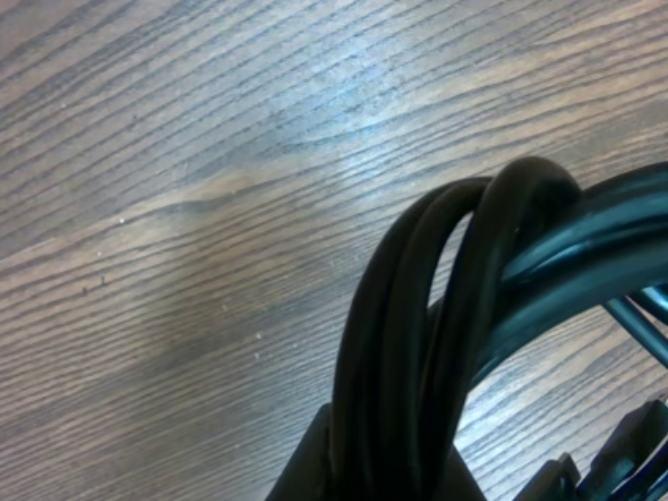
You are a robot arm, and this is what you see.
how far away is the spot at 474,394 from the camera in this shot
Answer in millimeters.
Close to 284 mm.
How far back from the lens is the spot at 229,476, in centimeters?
I'd estimate 28.3 cm.
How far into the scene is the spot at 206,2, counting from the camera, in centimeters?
About 25.0 cm from the camera.
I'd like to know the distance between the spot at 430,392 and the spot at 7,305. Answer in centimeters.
It comes to 25.8 cm.
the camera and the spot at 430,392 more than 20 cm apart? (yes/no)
no
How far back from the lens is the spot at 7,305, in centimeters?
That's 26.4 cm.
